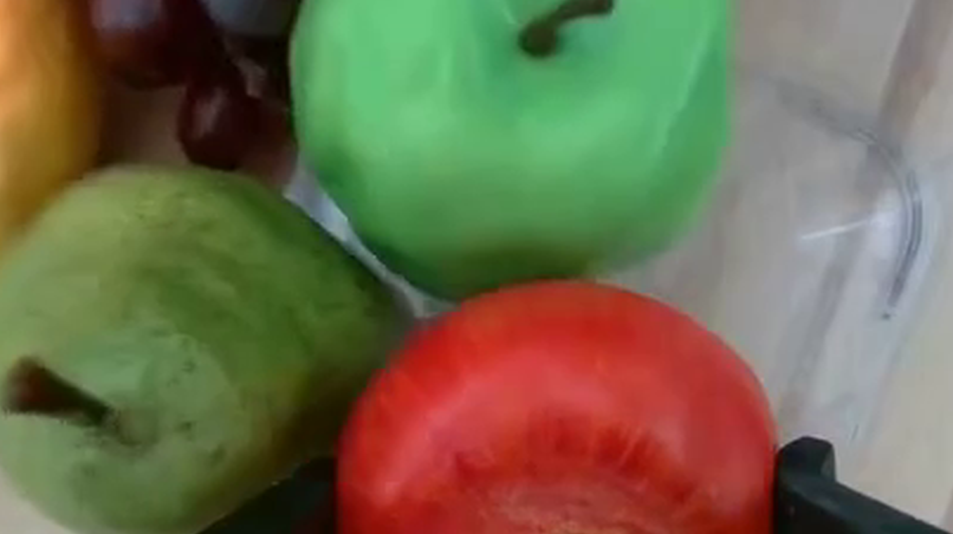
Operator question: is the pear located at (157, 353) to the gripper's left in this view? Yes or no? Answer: yes
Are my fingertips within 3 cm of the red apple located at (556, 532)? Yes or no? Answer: yes
